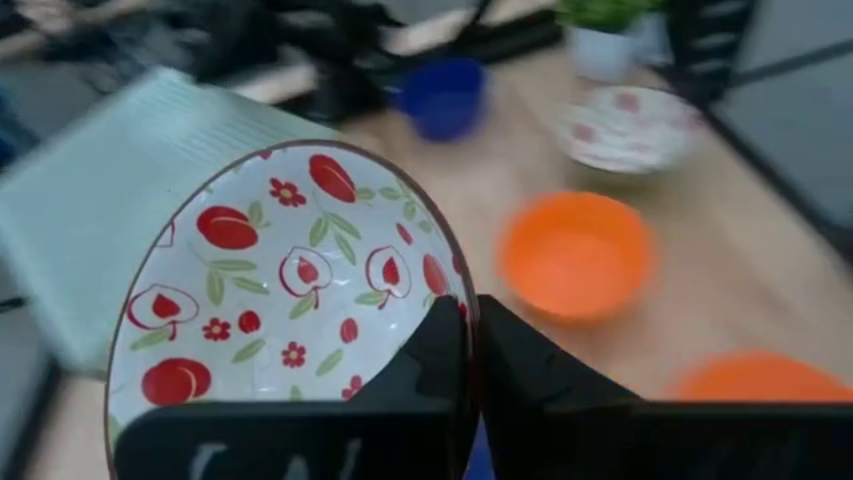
Where should a highlight box go to cover the orange bowl @ 576,247, right or left? -> Right.
To centre the potted plant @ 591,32 by trimming the frame, which side should I trim, right or left? -> Left.
